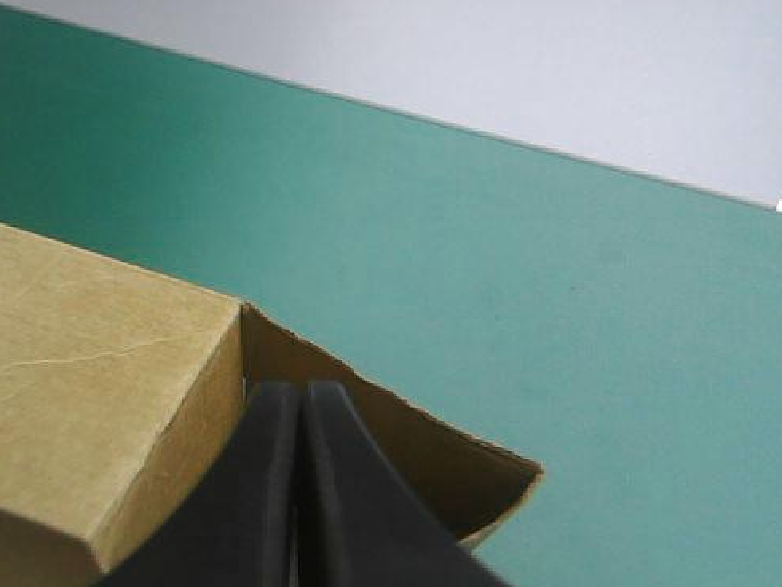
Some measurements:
Along the gripper's axis, how far is the box at pixel [8, 399] ahead of the jaws, in inches?
2.8 inches
What lateral offset separates the box at pixel [8, 399] from the gripper's fingertips, in inches?
2.9 inches to the left
